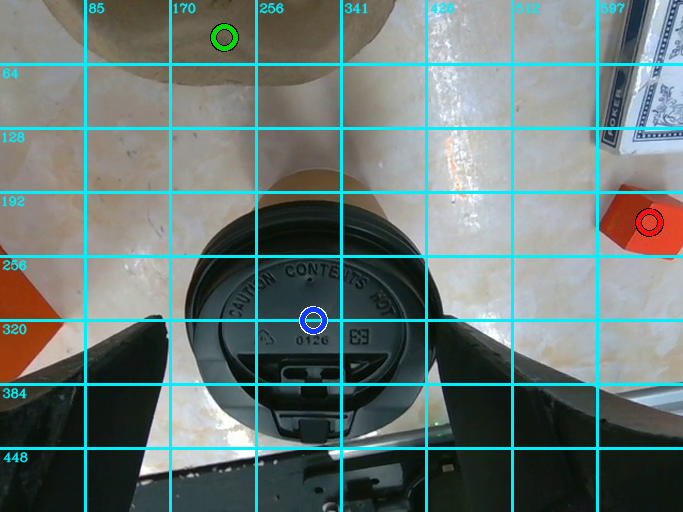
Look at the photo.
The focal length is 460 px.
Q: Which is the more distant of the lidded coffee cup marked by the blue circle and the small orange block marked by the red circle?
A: The small orange block.
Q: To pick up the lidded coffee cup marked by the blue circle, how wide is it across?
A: 0.084 m.
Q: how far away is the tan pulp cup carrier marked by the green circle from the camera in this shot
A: 0.133 m.
